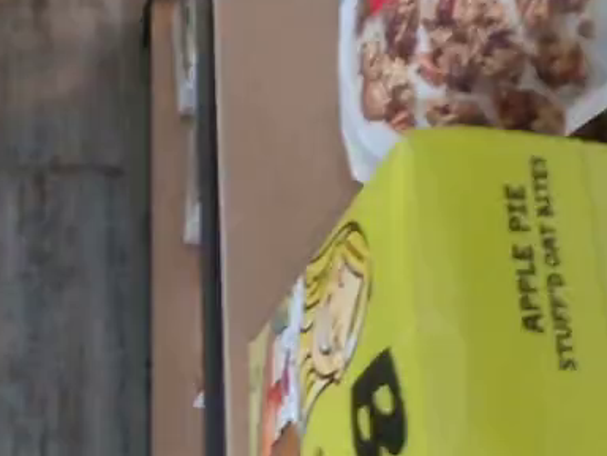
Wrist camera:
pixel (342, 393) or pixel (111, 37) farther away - Pixel (111, 37).
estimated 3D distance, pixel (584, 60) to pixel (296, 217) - 4.8 inches.
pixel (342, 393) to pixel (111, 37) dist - 42.4 inches.
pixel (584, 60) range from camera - 9.7 inches.
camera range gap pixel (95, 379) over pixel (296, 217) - 27.4 inches.
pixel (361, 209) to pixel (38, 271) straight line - 36.3 inches.
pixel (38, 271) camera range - 42.0 inches.
